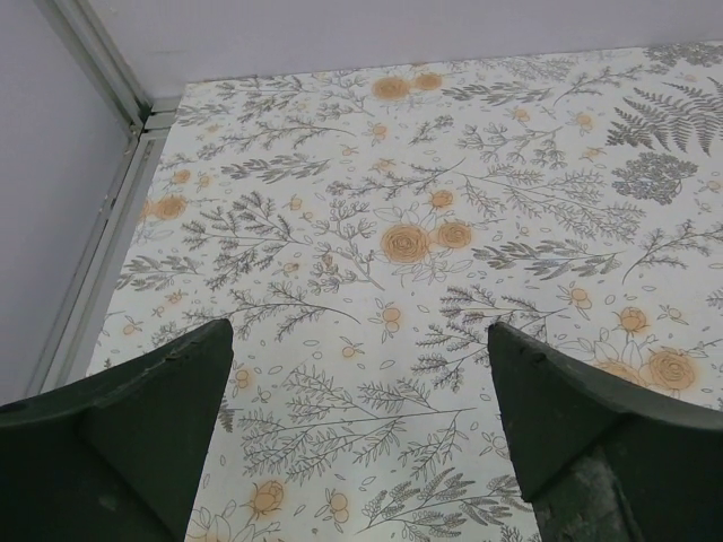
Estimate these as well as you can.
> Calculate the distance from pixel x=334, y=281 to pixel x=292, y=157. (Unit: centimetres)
15.0 centimetres
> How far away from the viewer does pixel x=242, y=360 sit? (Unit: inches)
12.7 inches
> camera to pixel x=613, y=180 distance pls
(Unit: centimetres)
37.5 centimetres
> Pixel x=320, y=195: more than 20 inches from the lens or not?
no
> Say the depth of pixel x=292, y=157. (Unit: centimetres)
42.7 centimetres
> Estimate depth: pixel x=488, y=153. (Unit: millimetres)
405 millimetres
